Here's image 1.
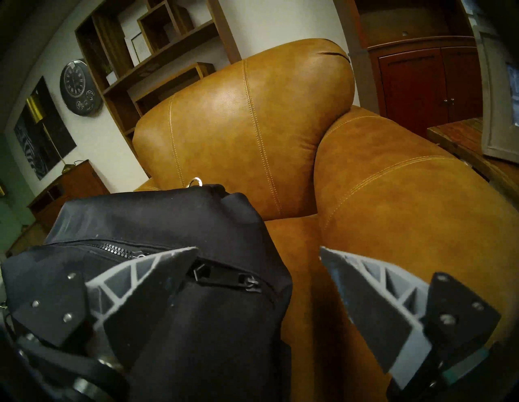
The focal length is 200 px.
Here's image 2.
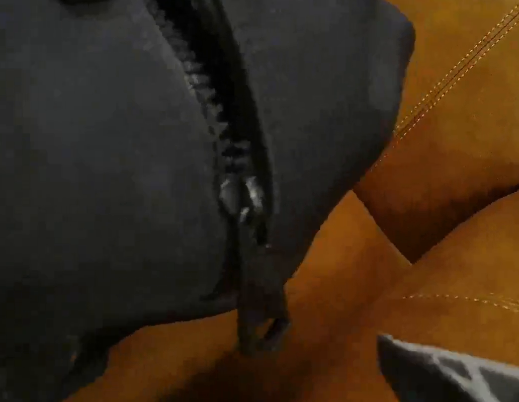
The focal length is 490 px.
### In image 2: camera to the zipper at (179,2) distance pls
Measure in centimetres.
10.5cm.

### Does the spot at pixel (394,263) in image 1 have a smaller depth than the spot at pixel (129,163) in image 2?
No.

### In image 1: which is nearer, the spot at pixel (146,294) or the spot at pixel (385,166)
The spot at pixel (146,294).

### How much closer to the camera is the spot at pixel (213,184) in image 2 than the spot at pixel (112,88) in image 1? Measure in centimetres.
124.5cm.

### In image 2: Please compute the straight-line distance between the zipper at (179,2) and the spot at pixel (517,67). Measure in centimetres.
44.8cm.

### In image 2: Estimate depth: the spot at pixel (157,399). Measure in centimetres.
26.7cm.

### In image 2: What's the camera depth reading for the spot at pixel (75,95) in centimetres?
9.2cm.

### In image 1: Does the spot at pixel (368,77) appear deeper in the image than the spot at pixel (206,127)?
Yes.

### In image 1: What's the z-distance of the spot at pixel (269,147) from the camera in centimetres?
53.2cm.

